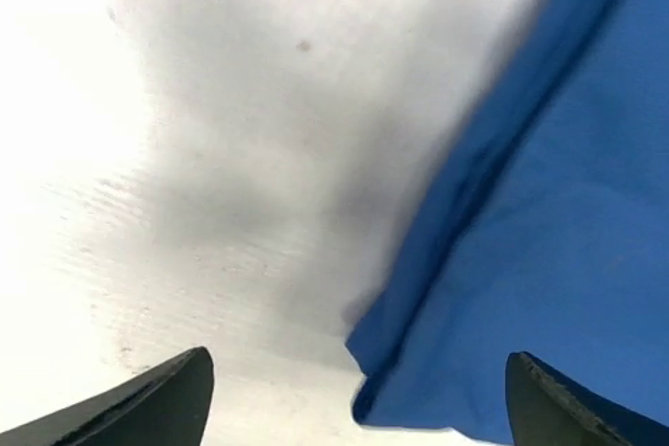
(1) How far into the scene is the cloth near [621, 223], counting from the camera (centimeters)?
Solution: 19.3cm
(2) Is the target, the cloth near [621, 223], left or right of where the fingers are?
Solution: right
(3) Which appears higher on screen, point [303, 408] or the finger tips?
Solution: the finger tips
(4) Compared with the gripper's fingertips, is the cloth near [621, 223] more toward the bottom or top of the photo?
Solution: top
